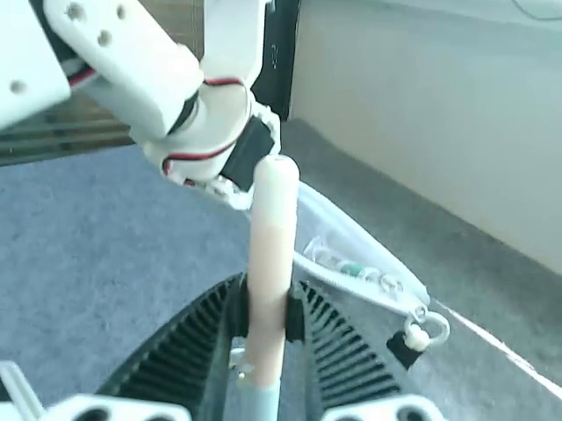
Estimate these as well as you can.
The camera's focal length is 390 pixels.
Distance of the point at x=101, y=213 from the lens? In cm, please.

Roughly 46.6 cm from the viewpoint.

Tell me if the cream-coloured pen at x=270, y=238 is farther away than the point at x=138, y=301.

nope

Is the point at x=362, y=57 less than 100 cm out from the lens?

yep

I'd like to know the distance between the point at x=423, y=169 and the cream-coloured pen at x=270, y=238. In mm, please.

Around 498 mm, point to point.

